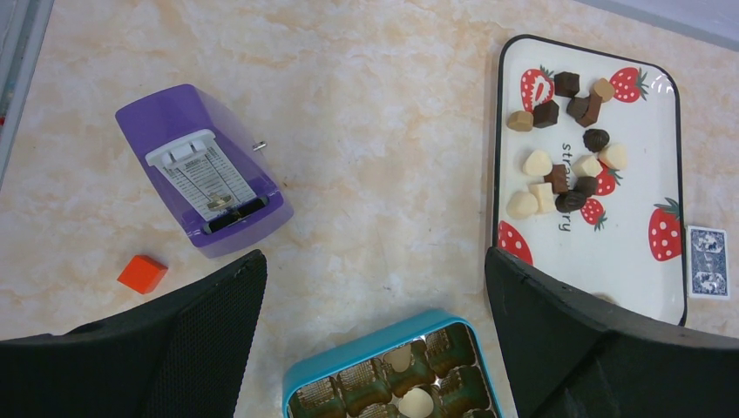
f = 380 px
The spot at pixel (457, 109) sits 435 millimeters from the camera.
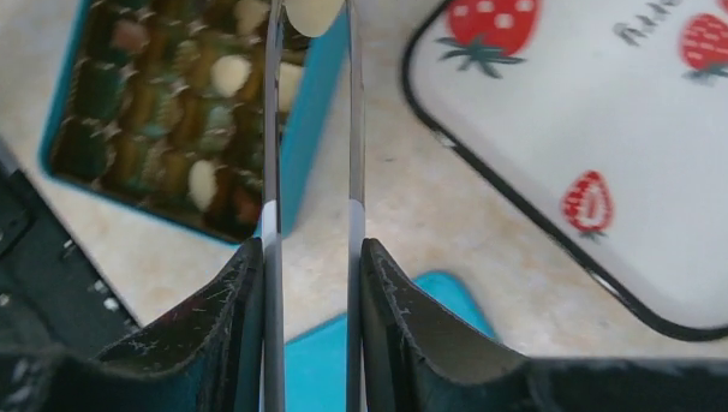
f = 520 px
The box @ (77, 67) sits 355 millimeters from the camera.
